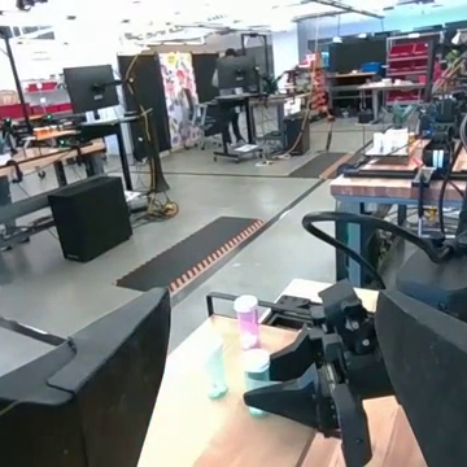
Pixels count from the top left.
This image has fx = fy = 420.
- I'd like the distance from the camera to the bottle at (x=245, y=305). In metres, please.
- 0.480 meters or so.
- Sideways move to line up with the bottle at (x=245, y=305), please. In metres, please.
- 0.009 meters left, more or less.
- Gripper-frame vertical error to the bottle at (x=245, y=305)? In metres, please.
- In gripper coordinates, the vertical correction needed to align with the bottle at (x=245, y=305) is 0.182 meters down.
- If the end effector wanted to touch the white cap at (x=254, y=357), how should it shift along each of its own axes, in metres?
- It needs 0.001 meters left, 0.183 meters down and 0.233 meters forward.
